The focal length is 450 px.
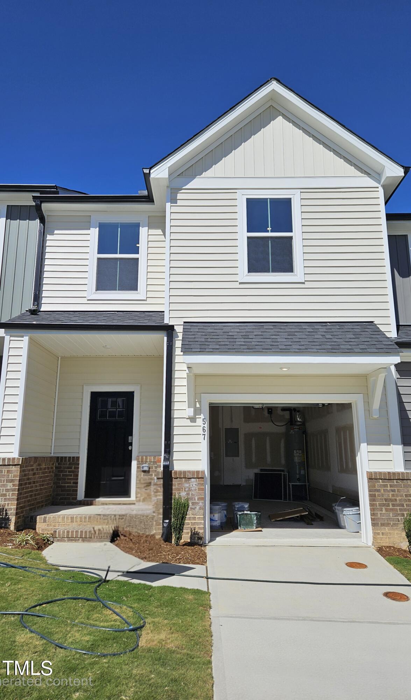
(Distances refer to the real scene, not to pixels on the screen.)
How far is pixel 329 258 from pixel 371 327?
1.51m

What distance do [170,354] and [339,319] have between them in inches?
121

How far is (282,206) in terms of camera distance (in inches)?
334

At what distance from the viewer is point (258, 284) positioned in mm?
8102

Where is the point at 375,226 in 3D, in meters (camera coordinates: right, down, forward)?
(3.17, -2.29, 8.29)

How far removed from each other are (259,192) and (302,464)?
7.64 meters

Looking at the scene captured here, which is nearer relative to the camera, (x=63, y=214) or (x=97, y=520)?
(x=97, y=520)

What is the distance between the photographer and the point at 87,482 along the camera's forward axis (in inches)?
357

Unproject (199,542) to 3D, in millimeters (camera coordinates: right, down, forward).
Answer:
(-89, 3063, 7098)

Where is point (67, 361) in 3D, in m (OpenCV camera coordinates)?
(-2.91, 0.25, 9.42)

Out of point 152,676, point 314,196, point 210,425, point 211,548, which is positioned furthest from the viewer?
point 210,425

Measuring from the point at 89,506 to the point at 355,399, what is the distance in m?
5.40

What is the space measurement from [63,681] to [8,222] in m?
8.66

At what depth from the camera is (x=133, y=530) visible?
294 inches

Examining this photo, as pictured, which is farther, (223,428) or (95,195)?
(223,428)

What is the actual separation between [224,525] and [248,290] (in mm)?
4416

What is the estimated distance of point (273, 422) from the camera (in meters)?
13.5

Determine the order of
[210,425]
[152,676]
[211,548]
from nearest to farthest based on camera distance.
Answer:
[152,676]
[211,548]
[210,425]

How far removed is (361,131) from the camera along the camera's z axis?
331 inches

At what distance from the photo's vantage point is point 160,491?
717cm

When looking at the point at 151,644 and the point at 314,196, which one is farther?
the point at 314,196

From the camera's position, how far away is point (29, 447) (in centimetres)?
796

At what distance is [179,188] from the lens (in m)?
8.47
